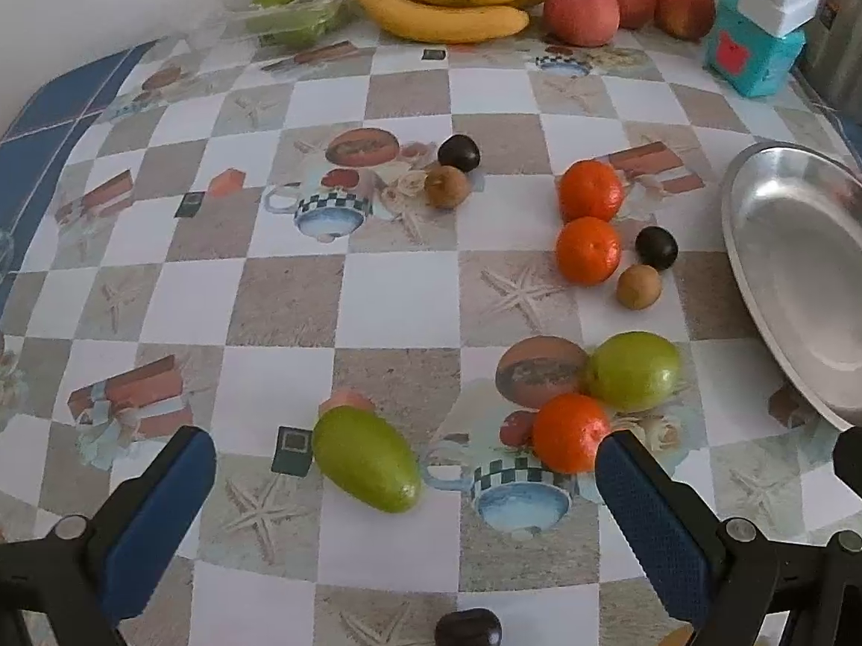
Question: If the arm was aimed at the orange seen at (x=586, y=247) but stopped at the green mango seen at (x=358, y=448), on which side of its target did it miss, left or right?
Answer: Left.

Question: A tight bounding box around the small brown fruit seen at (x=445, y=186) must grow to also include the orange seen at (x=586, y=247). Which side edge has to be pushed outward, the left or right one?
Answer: Right.

